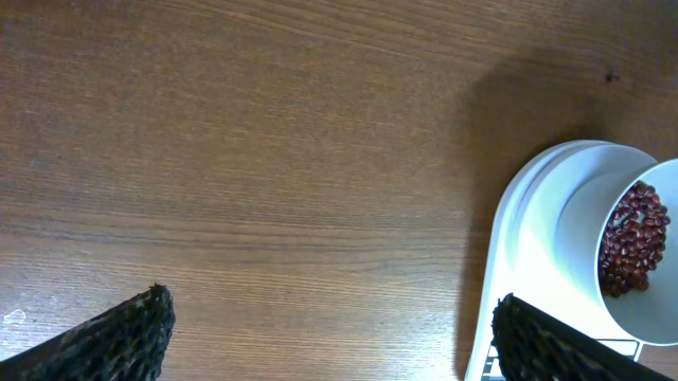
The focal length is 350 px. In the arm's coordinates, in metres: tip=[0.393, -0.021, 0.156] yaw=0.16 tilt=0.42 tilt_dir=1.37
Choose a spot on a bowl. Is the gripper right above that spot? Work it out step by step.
Bowl: pixel (643, 310)
Where the gripper would land: (303, 221)
Offset right in the image ≈ 0.241 m
Offset up in the image ≈ -0.059 m
Image right, in the arm's axes = (cos(yaw), sin(yaw)) = (cos(0.16), sin(0.16)) = (0.987, 0.159)
Image up, in the arm's axes = (-sin(yaw), cos(yaw)) = (-0.159, 0.987)
Move = offset right · image right + offset up · image up = 0.241 · (0.987, 0.159) + (-0.059) · (-0.159, 0.987) = (0.247, -0.020) m
Target = tip + move = (0.393, -0.021) + (0.247, -0.020) = (0.640, -0.041) m
Length of the move = √(0.247² + (-0.020)²) = 0.248 m
Lined up (within 0.02 m)? 0.248 ≥ 0.02, so no
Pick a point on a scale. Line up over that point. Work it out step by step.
Scale: pixel (521, 269)
Where the gripper would land: (303, 221)
Offset right in the image ≈ 0.161 m
Offset up in the image ≈ -0.034 m
Image right, in the arm's axes = (cos(yaw), sin(yaw)) = (cos(0.16), sin(0.16)) = (0.987, 0.159)
Image up, in the arm's axes = (-sin(yaw), cos(yaw)) = (-0.159, 0.987)
Move = offset right · image right + offset up · image up = 0.161 · (0.987, 0.159) + (-0.034) · (-0.159, 0.987) = (0.164, -0.008) m
Target = tip + move = (0.393, -0.021) + (0.164, -0.008) = (0.557, -0.029) m
Length of the move = √(0.164² + (-0.008)²) = 0.164 m
Lined up before moving (within 0.02 m)? 0.164 ≥ 0.02, so no
